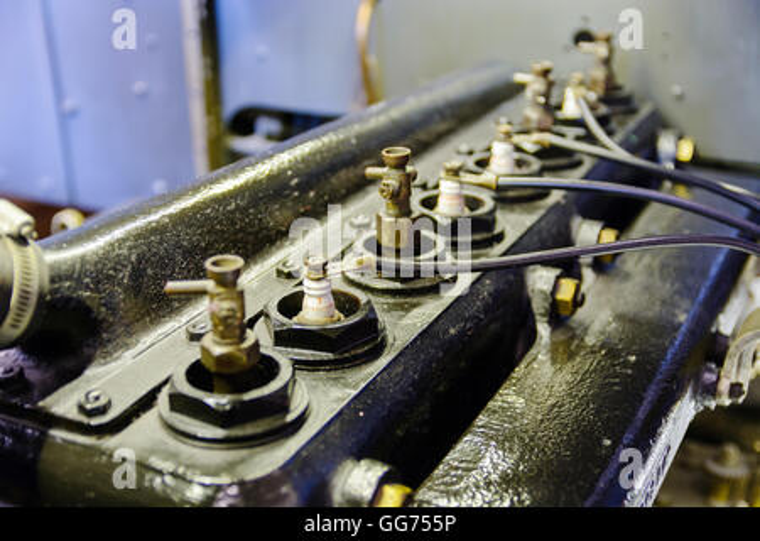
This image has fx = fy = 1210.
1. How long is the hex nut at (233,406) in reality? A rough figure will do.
3 inches
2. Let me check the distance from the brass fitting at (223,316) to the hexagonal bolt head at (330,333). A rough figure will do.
3 inches
